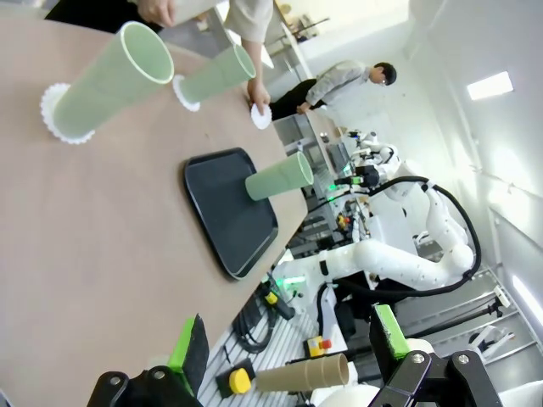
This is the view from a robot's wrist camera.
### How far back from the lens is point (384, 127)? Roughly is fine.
Close to 501cm.

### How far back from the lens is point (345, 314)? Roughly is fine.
Close to 267cm.

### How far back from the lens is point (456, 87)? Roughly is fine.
Close to 338cm.

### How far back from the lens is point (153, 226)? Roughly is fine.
Close to 45cm.

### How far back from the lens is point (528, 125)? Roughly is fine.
Close to 211cm.

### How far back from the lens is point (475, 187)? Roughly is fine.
Close to 390cm.

